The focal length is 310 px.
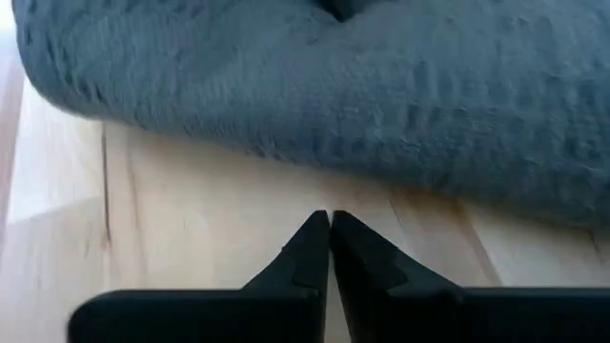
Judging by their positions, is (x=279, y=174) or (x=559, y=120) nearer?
(x=559, y=120)

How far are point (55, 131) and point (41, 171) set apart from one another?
0.021m

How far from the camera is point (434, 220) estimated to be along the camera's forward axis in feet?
0.358

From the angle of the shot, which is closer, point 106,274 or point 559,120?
point 559,120

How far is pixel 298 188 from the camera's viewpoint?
12.1cm

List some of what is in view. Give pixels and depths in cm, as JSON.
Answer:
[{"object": "worktop", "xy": [191, 219], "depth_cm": 12.1}]

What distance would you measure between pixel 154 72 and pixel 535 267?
142 mm

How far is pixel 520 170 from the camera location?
8.9 centimetres

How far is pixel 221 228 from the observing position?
118 millimetres

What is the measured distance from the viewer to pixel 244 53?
105 mm

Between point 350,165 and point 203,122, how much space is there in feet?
0.174

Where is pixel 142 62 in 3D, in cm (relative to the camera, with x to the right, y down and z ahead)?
(-5.6, -3.8, 10.6)

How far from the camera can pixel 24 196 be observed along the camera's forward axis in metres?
0.135

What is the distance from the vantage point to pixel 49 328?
0.363 ft

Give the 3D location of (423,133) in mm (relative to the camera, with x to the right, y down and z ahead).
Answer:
(35, -12, 91)

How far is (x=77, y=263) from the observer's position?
4.73 inches

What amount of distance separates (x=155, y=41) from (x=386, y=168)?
0.089 meters
